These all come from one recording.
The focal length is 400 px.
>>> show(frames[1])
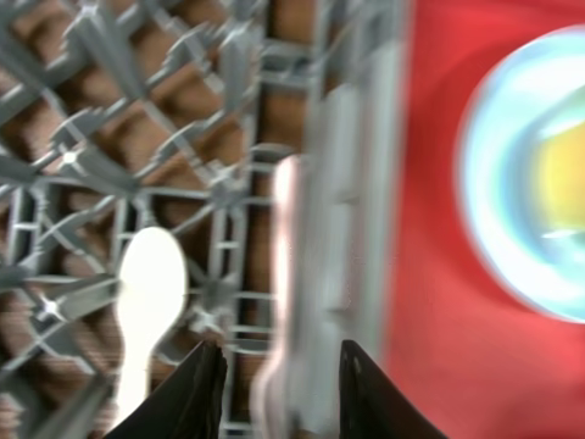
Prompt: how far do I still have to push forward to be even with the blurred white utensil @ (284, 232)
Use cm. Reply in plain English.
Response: About 11.7 centimeters.

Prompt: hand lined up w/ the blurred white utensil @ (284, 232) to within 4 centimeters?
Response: Yes.

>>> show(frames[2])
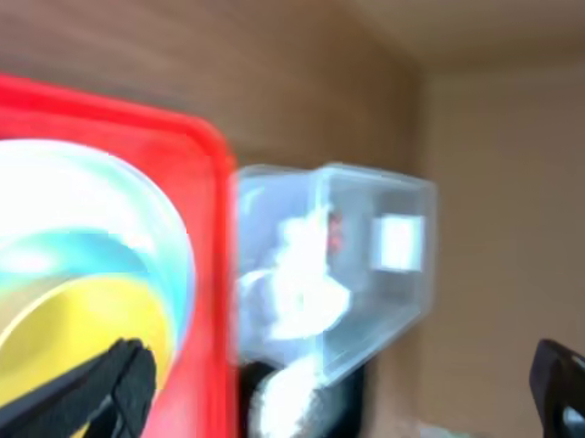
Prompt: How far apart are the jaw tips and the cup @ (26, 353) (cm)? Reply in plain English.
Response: 12.6 centimeters away.

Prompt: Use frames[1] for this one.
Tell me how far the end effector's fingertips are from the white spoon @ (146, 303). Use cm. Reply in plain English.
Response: About 11.2 centimeters.

